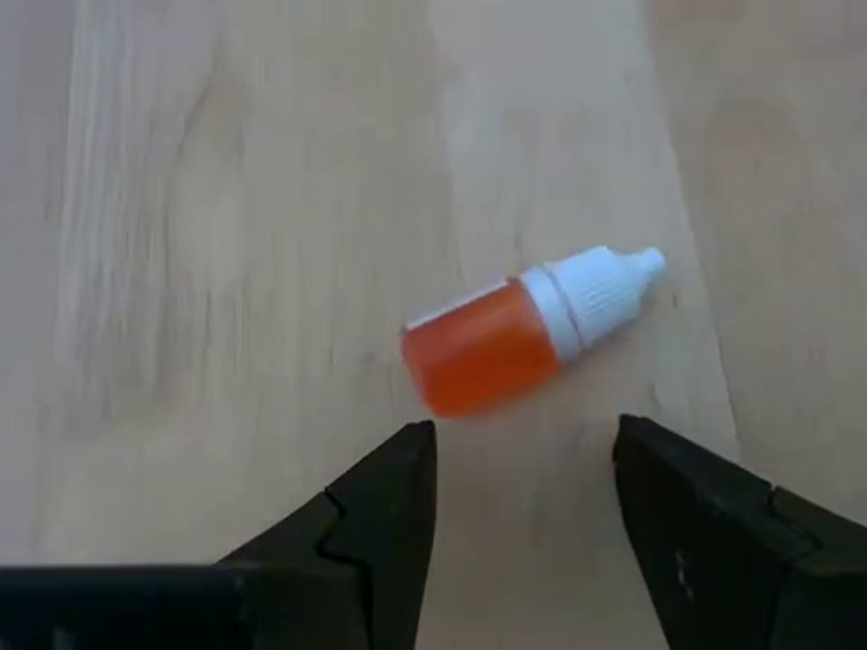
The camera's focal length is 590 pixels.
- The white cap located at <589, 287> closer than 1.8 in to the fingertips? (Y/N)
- Y
